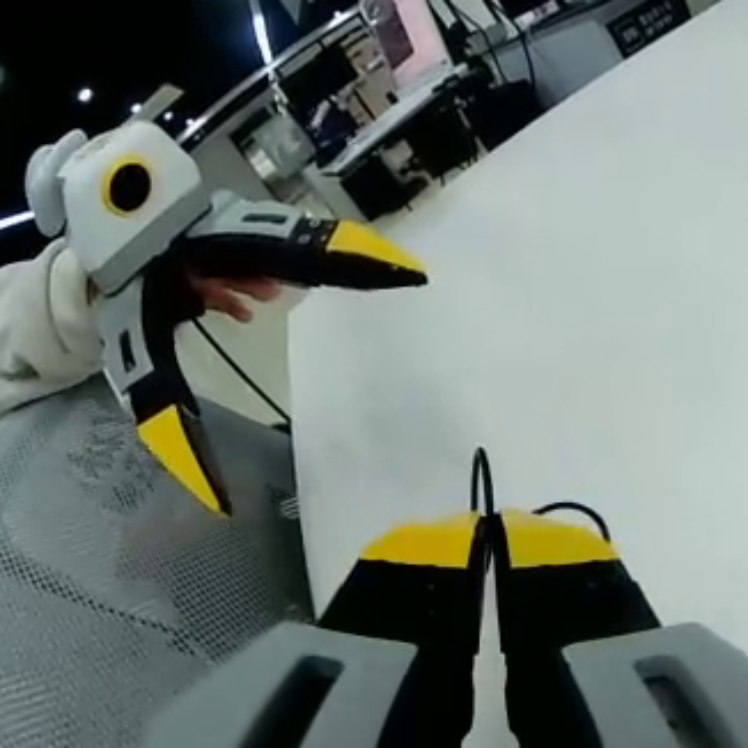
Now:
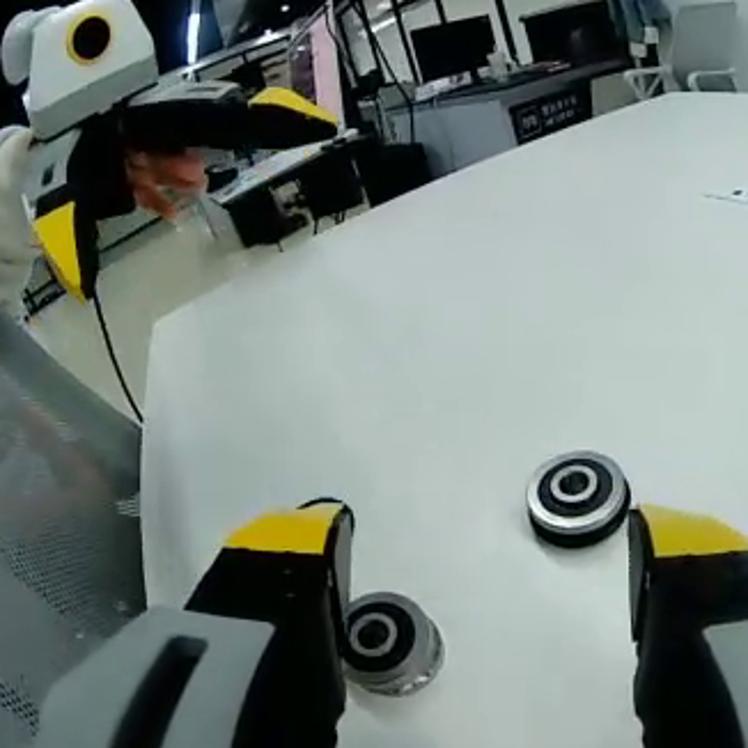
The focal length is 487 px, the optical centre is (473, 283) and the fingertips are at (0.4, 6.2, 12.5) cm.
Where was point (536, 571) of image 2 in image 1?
out of view
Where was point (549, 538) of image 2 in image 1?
out of view
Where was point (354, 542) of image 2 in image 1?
[619, 551]
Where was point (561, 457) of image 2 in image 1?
out of view
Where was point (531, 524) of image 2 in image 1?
out of view
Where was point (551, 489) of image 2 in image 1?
out of view
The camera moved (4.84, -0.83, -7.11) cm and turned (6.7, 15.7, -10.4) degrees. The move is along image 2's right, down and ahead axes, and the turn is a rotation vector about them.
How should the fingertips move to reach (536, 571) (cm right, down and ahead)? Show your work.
In image 1: out of view, so can't triangulate
Depth ≈ 17.2 cm
Right of the camera ≈ 2.6 cm
Down from the camera ≈ 11.7 cm
From the fingertips = (right, down, depth) - fingertips = (2.6, 11.7, 17.2) - (0.4, 6.2, 12.5) = (2.2, 5.5, 4.7) cm
Would the fingertips close on that exact spot? no
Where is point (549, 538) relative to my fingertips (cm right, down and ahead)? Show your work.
In image 1: out of view, so can't triangulate
Depth ≈ 18.0 cm
Right of the camera ≈ 3.1 cm
Down from the camera ≈ 10.5 cm
From the fingertips = (right, down, depth) - fingertips = (3.1, 10.5, 18.0) - (0.4, 6.2, 12.5) = (2.7, 4.3, 5.5) cm
Would the fingertips close on that exact spot? no
